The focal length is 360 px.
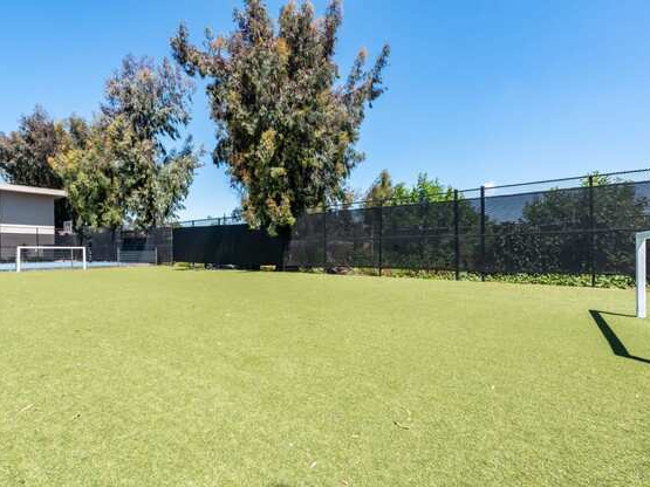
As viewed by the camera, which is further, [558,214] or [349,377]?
[558,214]

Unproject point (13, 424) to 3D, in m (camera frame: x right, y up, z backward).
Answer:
(-1.55, -0.90, -1.87)

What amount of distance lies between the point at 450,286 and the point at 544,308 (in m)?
3.10

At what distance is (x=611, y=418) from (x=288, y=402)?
1.70 meters

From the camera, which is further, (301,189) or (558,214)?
(301,189)

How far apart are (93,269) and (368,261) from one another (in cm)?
1197

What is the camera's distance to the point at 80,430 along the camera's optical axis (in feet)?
5.91

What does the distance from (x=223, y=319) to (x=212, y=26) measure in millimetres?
14995

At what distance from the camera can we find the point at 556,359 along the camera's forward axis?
2.71 m

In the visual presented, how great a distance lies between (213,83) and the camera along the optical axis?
15269 mm

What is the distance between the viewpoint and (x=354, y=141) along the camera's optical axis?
661 inches

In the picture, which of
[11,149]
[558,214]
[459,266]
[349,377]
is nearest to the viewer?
[349,377]

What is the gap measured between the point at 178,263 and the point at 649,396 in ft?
67.0

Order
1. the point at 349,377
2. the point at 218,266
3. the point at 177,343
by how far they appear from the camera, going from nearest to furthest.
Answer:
the point at 349,377 → the point at 177,343 → the point at 218,266

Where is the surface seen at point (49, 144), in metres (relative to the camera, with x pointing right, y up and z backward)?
(-21.23, 7.65, -28.84)

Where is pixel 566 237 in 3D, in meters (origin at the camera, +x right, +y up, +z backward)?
(5.51, 0.15, -7.92)

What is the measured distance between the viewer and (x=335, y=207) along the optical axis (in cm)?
1265

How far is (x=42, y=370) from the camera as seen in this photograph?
2710 millimetres

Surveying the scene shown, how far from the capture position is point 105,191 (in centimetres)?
2252

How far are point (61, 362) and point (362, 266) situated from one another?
31.2 feet

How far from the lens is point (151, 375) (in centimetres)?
258

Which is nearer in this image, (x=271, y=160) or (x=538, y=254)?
(x=538, y=254)

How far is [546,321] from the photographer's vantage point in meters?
4.14
